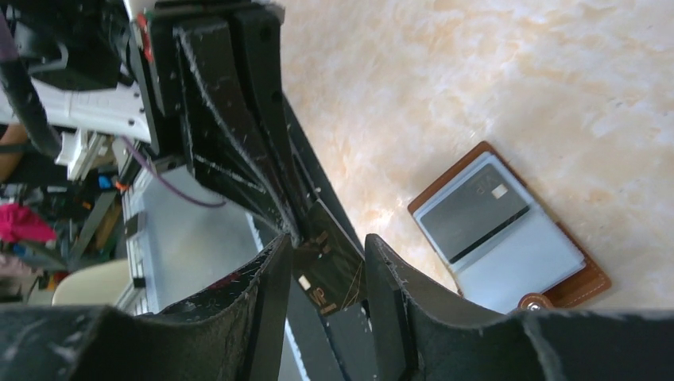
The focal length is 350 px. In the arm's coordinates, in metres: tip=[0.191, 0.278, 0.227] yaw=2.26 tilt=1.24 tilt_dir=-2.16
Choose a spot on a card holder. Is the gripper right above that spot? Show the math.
Card holder: at (588, 282)
Spot straight below the gripper: (479, 262)
Error right in the image ~ 0.078 m
Error up in the image ~ -0.017 m
Image right, in the arm's axes = (cos(yaw), sin(yaw)) = (cos(2.26), sin(2.26)) = (-0.636, 0.772)
Image up, in the arm's axes = (-sin(yaw), cos(yaw)) = (-0.772, -0.636)
Move = error right * image right + error up * image up = 0.078 * (-0.636, 0.772) + (-0.017) * (-0.772, -0.636) = (-0.036, 0.071) m
Target = tip + move = (0.191, 0.278) + (-0.036, 0.071) = (0.155, 0.349) m
Distance to move = sqrt((-0.036)**2 + 0.071**2) = 0.080 m
Lined up (within 0.02 m)? 0.080 >= 0.02, so no
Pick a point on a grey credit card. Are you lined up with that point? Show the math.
Grey credit card: at (483, 206)
Spot straight below the gripper: (479, 262)
Error right in the image ~ 0.009 m
Error up in the image ~ 0.048 m
Image right, in the arm's axes = (cos(yaw), sin(yaw)) = (cos(2.26), sin(2.26)) = (-0.636, 0.772)
Image up, in the arm's axes = (-sin(yaw), cos(yaw)) = (-0.772, -0.636)
Move = error right * image right + error up * image up = 0.009 * (-0.636, 0.772) + 0.048 * (-0.772, -0.636) = (-0.043, -0.024) m
Target = tip + move = (0.191, 0.278) + (-0.043, -0.024) = (0.148, 0.254) m
Distance to move = sqrt((-0.043)**2 + (-0.024)**2) = 0.049 m
Lined up (within 0.02 m)? 0.049 >= 0.02, so no
